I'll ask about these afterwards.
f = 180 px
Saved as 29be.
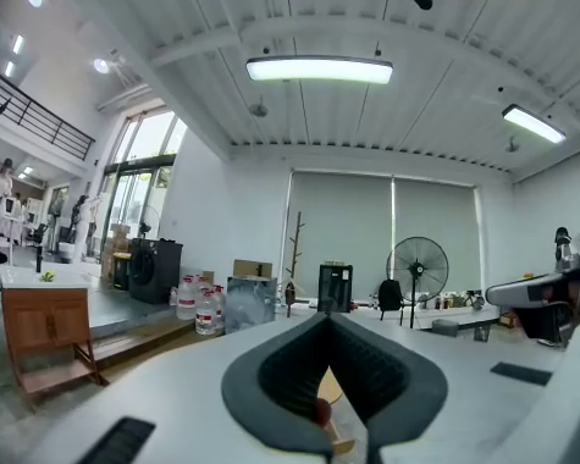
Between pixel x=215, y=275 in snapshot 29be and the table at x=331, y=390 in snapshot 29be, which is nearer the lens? The table at x=331, y=390 in snapshot 29be, by the look of it.
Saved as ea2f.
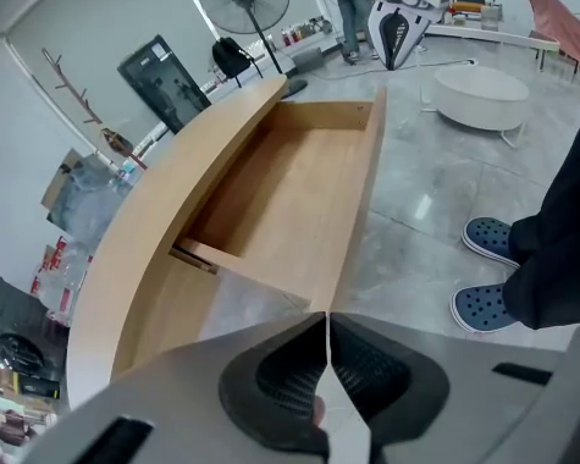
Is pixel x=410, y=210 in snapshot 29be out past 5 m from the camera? nope
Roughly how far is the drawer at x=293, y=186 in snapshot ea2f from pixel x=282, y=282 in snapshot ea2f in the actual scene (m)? Roughly 0.19 m.
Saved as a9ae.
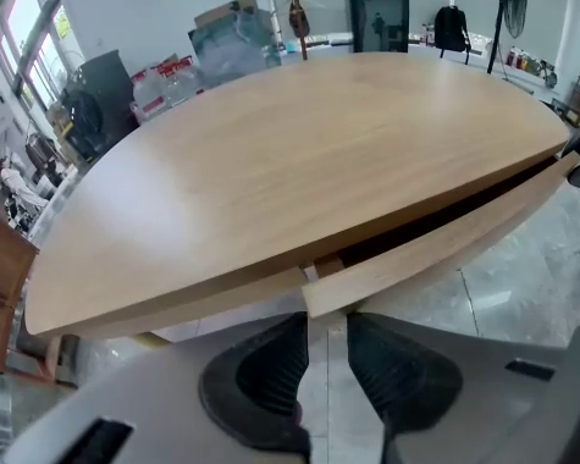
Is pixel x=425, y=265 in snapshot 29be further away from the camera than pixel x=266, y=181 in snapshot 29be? nope
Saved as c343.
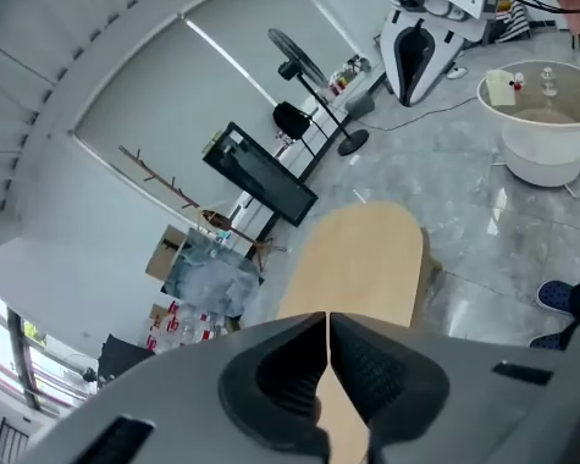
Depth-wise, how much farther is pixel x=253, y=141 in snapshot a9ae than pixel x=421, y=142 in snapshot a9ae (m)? My estimate is 0.05 m.
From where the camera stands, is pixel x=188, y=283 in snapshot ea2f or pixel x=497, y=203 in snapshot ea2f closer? Pixel x=188, y=283 in snapshot ea2f, it seems.
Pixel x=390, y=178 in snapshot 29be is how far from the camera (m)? It's roughly 2.88 m from the lens.
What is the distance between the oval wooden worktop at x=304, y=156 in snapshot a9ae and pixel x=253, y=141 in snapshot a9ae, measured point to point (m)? Estimated: 0.05 m.
